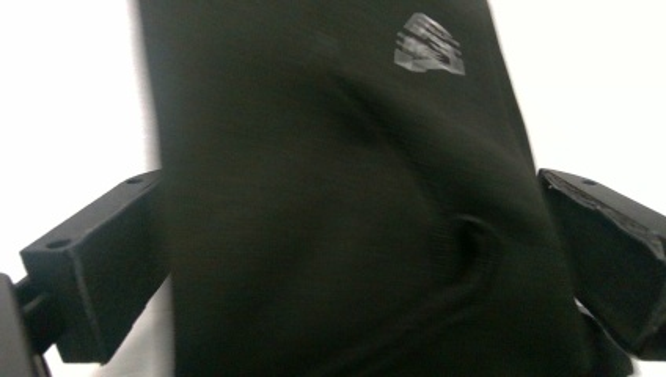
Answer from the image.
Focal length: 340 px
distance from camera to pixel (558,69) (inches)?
4.8
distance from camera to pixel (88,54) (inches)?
4.5
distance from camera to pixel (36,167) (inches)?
4.0
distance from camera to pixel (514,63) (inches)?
4.7
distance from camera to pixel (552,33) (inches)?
5.0
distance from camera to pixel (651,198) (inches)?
4.4
